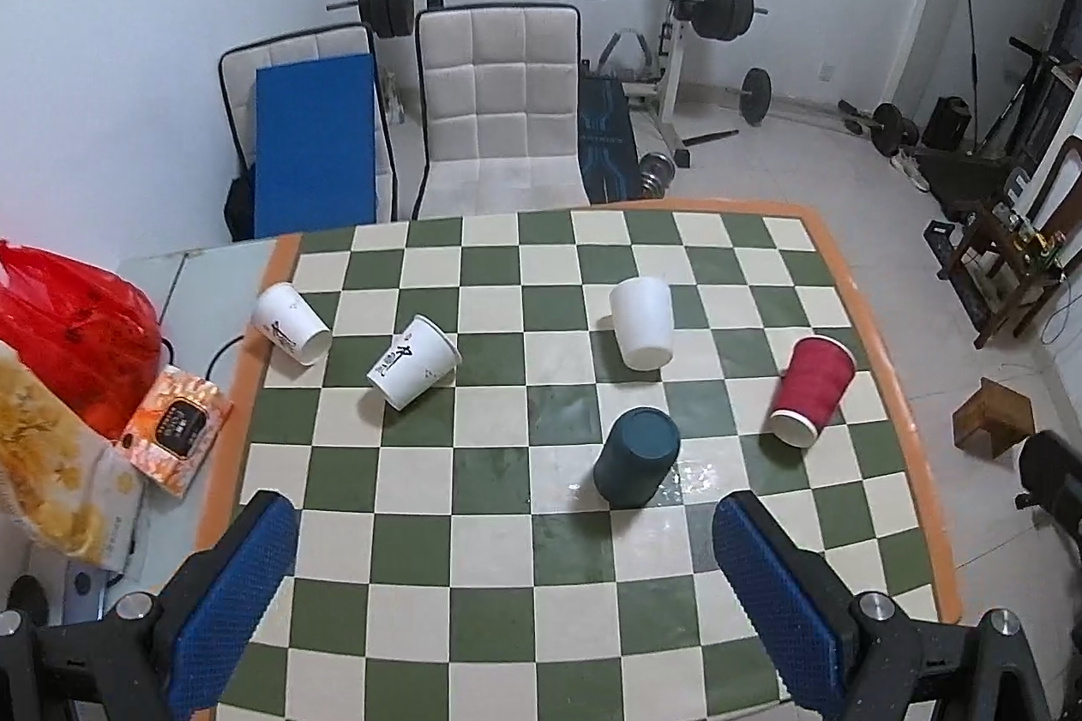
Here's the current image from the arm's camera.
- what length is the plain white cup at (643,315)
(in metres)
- about 0.106 metres
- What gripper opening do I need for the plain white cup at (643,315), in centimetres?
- about 6.7 centimetres
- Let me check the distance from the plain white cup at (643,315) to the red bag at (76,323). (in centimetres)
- about 66.5 centimetres
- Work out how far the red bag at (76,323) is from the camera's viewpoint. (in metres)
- about 0.475 metres
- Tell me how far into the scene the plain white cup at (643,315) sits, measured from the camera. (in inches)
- about 22.2 inches
